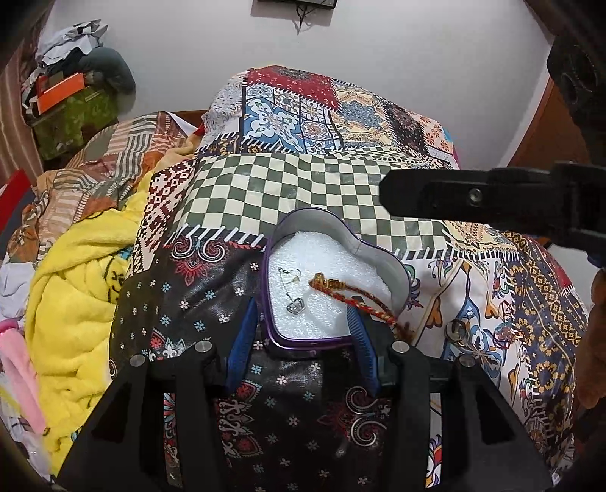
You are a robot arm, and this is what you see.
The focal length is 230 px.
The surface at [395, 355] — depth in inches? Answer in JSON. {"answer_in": 2.8}
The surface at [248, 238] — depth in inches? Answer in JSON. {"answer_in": 6.6}
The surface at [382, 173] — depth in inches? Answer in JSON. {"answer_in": 9.1}
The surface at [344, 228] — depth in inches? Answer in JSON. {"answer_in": 6.8}
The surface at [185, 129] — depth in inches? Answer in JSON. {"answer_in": 24.8}
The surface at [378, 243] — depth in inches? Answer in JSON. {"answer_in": 7.8}
